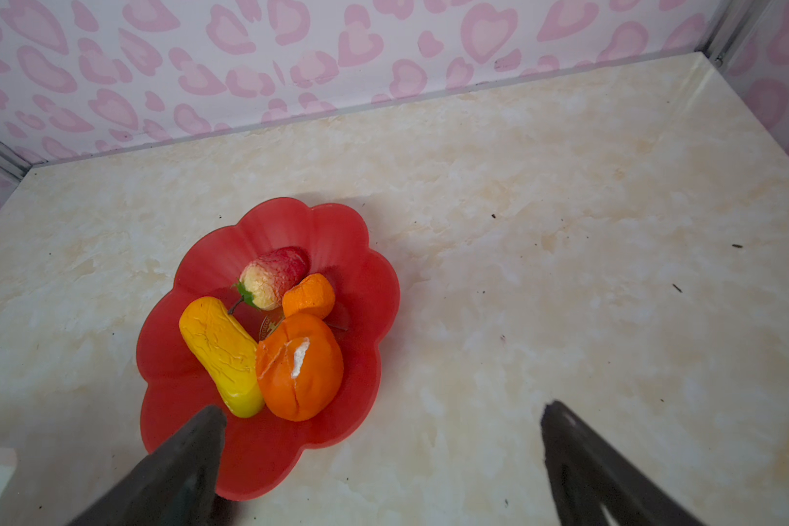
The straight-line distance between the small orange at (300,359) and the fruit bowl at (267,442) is 7.0 centimeters.
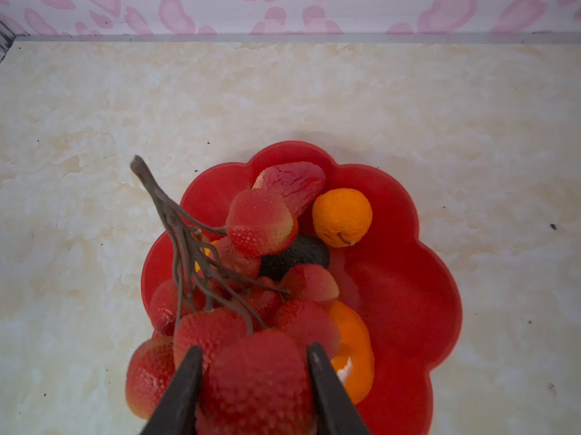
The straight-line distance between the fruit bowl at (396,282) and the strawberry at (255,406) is 19.9 centimeters.
